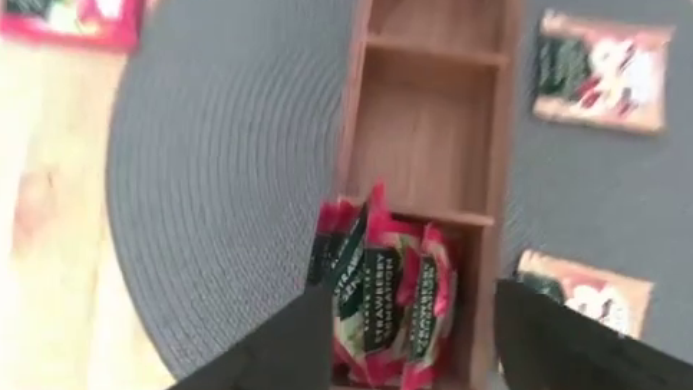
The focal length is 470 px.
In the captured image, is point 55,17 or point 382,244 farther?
point 55,17

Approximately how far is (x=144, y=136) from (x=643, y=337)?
296 millimetres

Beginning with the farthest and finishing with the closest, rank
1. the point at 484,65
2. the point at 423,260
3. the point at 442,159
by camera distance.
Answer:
the point at 442,159, the point at 484,65, the point at 423,260

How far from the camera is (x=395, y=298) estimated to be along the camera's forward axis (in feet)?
0.614

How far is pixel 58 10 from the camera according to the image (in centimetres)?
26.9

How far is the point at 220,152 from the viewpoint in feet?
0.845

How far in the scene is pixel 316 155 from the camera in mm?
259

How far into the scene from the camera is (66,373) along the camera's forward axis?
237 millimetres

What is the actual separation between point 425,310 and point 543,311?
0.338 feet

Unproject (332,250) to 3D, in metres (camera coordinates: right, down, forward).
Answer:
(-0.005, 0.021, 0.180)

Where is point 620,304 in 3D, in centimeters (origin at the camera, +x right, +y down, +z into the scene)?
(15.2, 6.1, 24.7)

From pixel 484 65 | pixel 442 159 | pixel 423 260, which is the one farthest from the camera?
pixel 442 159

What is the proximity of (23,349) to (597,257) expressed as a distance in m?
0.309

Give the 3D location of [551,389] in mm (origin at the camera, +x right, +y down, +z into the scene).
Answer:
(34, 32, 74)

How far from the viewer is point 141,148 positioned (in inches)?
10.12

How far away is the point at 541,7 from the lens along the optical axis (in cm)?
27.6

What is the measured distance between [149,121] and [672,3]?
31.8cm

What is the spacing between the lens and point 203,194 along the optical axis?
254 millimetres

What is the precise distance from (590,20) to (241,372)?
295mm

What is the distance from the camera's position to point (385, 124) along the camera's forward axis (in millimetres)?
253

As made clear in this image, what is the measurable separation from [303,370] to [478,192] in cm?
16.4

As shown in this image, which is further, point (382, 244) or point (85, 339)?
point (85, 339)
